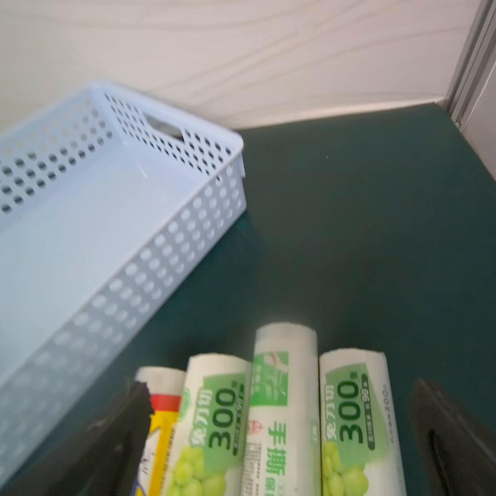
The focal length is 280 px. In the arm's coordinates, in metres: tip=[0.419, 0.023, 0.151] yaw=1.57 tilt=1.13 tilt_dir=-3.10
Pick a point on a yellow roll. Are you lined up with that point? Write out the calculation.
Yellow roll: pixel (164, 420)
Spot straight below the gripper: (284, 433)
Gap right in the picture: about -0.080 m
Gap up in the picture: about 0.007 m
Picture right, in the arm's axes = (cos(yaw), sin(yaw)) = (cos(1.57), sin(1.57)) = (0.001, 1.000)
Picture up, in the arm's axes = (-sin(yaw), cos(yaw)) = (-1.000, 0.001)
Move = gap right * picture right + gap up * picture up = -0.080 * (0.001, 1.000) + 0.007 * (-1.000, 0.001) = (-0.007, -0.080) m
Target = tip + move = (0.419, 0.023) + (-0.007, -0.080) = (0.412, -0.057) m
Length of the move = sqrt((-0.007)^2 + (-0.080)^2) = 0.080 m
Lined up (within 0.02 m)? 0.080 >= 0.02, so no
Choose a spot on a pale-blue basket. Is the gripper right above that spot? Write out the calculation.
Pale-blue basket: pixel (170, 240)
Spot straight below the gripper: (284, 433)
Gap right in the picture: about -0.094 m
Gap up in the picture: about 0.128 m
Picture right, in the arm's axes = (cos(yaw), sin(yaw)) = (cos(1.57), sin(1.57)) = (0.001, 1.000)
Picture up, in the arm's axes = (-sin(yaw), cos(yaw)) = (-1.000, 0.001)
Move = gap right * picture right + gap up * picture up = -0.094 * (0.001, 1.000) + 0.128 * (-1.000, 0.001) = (-0.128, -0.094) m
Target = tip + move = (0.419, 0.023) + (-0.128, -0.094) = (0.291, -0.071) m
Length of the move = sqrt((-0.128)^2 + (-0.094)^2) = 0.159 m
Lined up (within 0.02 m)? 0.159 >= 0.02, so no
